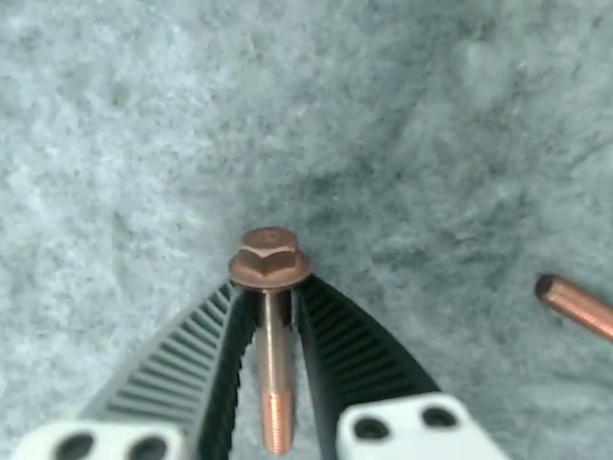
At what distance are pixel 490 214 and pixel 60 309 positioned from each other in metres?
0.132

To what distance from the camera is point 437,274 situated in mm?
131

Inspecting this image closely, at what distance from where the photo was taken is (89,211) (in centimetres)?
12.4

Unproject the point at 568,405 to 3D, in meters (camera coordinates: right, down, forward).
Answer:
(0.085, 0.056, 0.140)

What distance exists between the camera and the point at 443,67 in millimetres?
117

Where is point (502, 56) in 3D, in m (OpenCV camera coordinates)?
(0.053, -0.048, 0.117)

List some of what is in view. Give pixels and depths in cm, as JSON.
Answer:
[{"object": "bolt", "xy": [269, 262], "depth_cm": 10.9}]

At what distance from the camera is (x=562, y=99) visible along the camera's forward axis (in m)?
0.120

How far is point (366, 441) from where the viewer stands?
0.073 m

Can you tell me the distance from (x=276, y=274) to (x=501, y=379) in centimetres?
8.3

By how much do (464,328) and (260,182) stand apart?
3.02 inches

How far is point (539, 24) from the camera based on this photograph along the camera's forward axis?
0.116 metres

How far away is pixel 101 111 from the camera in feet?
0.384

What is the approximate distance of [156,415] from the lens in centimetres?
7.9

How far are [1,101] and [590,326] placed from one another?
180 mm
